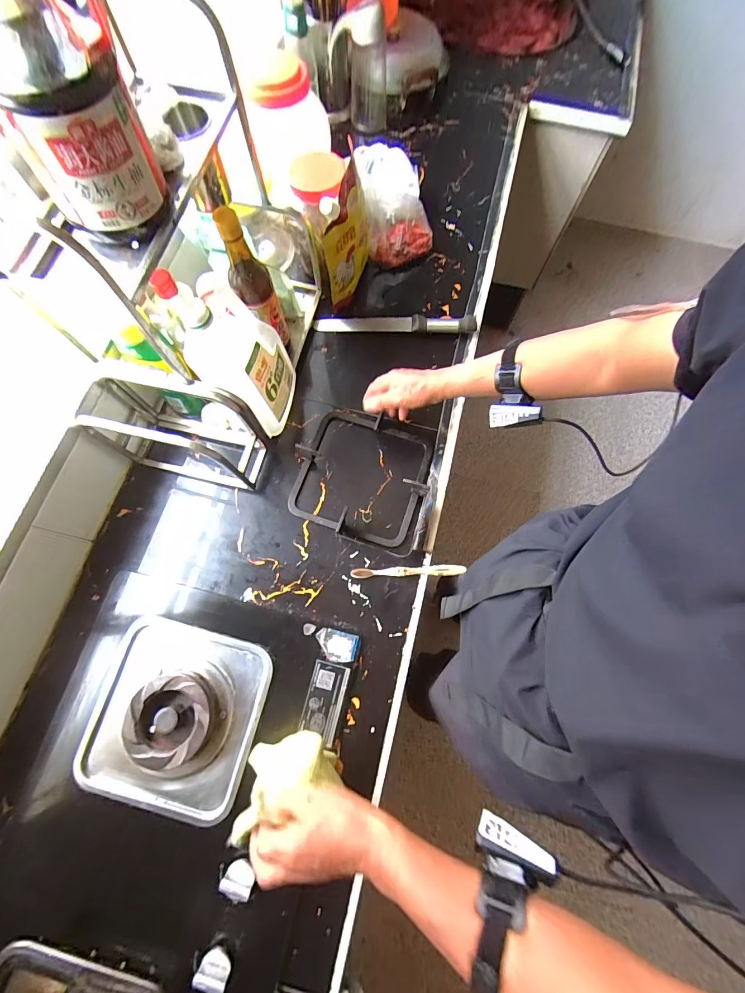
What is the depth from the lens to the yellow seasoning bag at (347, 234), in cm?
69.1
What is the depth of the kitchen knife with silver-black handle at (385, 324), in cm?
74.4
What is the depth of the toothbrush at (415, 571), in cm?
61.7
